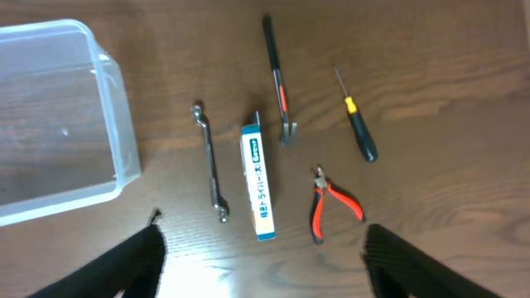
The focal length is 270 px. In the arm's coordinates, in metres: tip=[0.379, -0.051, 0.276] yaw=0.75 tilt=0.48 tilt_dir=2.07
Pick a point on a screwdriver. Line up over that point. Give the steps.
Screwdriver: at (356, 124)
Going straight down, the gripper lands at: (236, 179)
Gap right in the picture: about 0.171 m
Gap up in the picture: about 0.080 m
Picture right, in the arm's axes = (cos(yaw), sin(yaw)) = (cos(0.75), sin(0.75)) = (0.732, 0.682)
Picture up, in the arm's axes = (-sin(yaw), cos(yaw)) = (-0.682, 0.732)
Move = gap right * picture right + gap up * picture up = 0.171 * (0.732, 0.682) + 0.080 * (-0.682, 0.732) = (0.071, 0.175) m
Goal = tip + move = (0.379, -0.051) + (0.071, 0.175) = (0.450, 0.124) m
Length of the move = sqrt(0.071^2 + 0.175^2) = 0.189 m
Already lined up (within 0.02 m)? 0.189 >= 0.02, so no
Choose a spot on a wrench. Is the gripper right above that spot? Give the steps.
Wrench: at (209, 161)
Going straight down, the gripper lands at: (236, 179)
Gap right in the picture: about -0.037 m
Gap up in the picture: about 0.025 m
Picture right, in the arm's axes = (cos(yaw), sin(yaw)) = (cos(0.75), sin(0.75)) = (0.732, 0.682)
Picture up, in the arm's axes = (-sin(yaw), cos(yaw)) = (-0.682, 0.732)
Move = gap right * picture right + gap up * picture up = -0.037 * (0.732, 0.682) + 0.025 * (-0.682, 0.732) = (-0.044, -0.007) m
Goal = tip + move = (0.379, -0.051) + (-0.044, -0.007) = (0.335, -0.058) m
Length of the move = sqrt((-0.044)^2 + (-0.007)^2) = 0.045 m
Lined up (within 0.02 m)? 0.045 >= 0.02, so no
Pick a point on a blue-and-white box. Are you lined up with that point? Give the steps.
Blue-and-white box: at (257, 179)
Going straight down, the gripper lands at: (236, 179)
Gap right in the picture: about 0.021 m
Gap up in the picture: about 0.006 m
Picture right, in the arm's axes = (cos(yaw), sin(yaw)) = (cos(0.75), sin(0.75)) = (0.732, 0.682)
Picture up, in the arm's axes = (-sin(yaw), cos(yaw)) = (-0.682, 0.732)
Move = gap right * picture right + gap up * picture up = 0.021 * (0.732, 0.682) + 0.006 * (-0.682, 0.732) = (0.011, 0.019) m
Goal = tip + move = (0.379, -0.051) + (0.011, 0.019) = (0.390, -0.032) m
Length of the move = sqrt(0.011^2 + 0.019^2) = 0.022 m
Lined up (within 0.02 m)? 0.022 >= 0.02, so no
